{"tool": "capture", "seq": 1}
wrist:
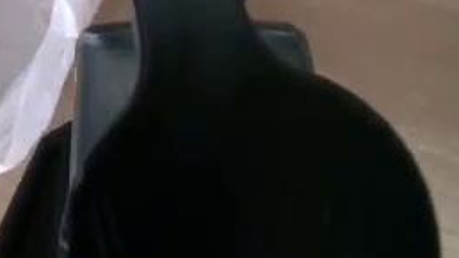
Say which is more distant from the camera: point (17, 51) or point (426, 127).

Point (17, 51).

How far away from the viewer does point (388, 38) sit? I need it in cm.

45.7 centimetres.

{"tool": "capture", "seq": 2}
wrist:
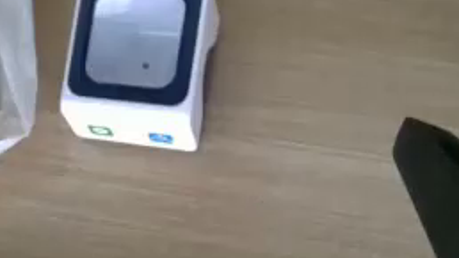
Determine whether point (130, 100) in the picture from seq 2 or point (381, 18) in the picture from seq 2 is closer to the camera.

Point (130, 100) in the picture from seq 2.

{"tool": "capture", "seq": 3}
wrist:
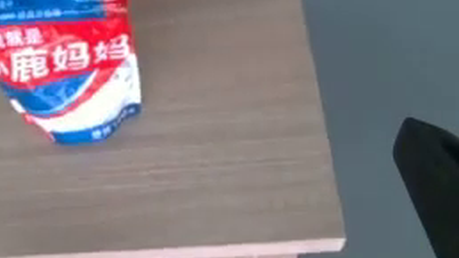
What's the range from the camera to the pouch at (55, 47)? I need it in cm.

47.4 centimetres.

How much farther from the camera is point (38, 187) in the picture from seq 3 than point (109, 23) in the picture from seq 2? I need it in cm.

13.5 centimetres.

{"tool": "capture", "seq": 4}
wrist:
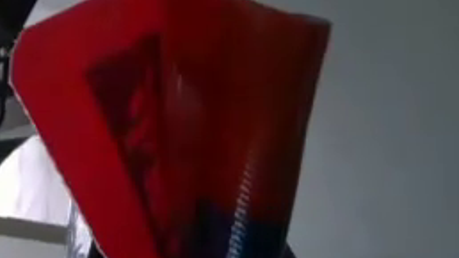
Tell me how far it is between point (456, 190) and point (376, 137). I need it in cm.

27.5 centimetres.

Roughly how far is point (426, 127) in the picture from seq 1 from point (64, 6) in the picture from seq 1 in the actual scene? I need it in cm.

27.4 centimetres.

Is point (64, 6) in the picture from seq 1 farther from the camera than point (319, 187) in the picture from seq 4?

No.

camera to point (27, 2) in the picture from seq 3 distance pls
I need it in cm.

45.2 centimetres.

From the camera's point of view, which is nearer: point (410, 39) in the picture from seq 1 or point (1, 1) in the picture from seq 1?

Point (410, 39) in the picture from seq 1.

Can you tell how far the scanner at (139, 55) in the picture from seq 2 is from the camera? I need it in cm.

39.1 centimetres.

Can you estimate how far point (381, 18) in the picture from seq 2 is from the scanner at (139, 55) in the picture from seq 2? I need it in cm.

18.3 centimetres.

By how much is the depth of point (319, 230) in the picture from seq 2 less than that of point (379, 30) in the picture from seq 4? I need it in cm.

127.5 centimetres.

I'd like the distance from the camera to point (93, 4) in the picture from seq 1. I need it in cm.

47.4 centimetres.

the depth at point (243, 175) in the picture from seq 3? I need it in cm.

54.3 centimetres.

